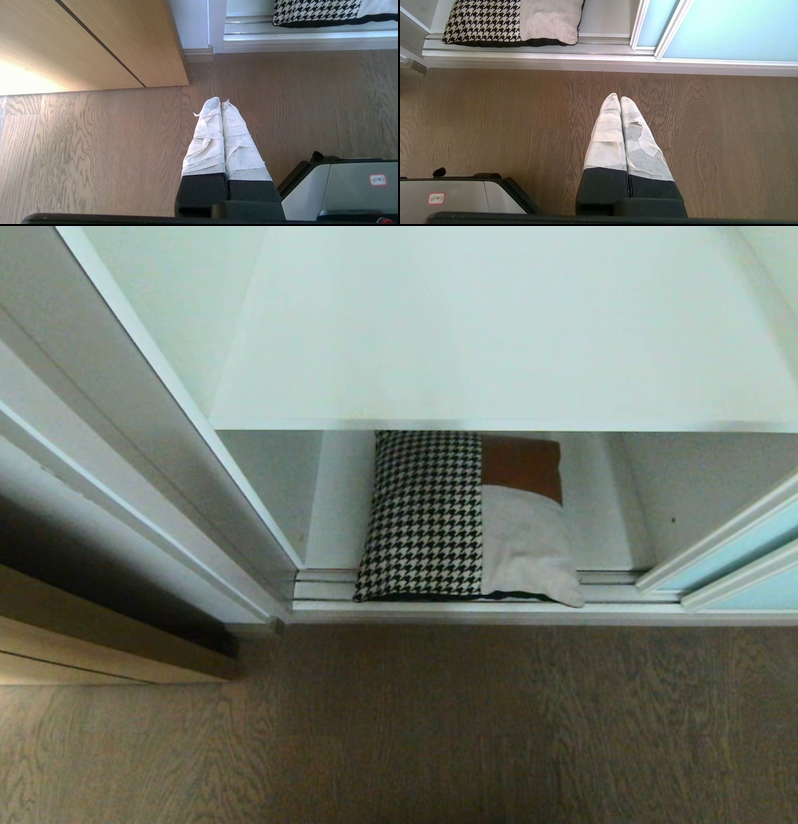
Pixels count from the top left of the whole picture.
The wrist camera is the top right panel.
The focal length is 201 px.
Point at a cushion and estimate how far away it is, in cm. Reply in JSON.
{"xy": [512, 21], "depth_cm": 62.3}
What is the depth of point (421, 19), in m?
0.704
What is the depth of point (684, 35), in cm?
59.1
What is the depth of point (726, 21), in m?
0.529
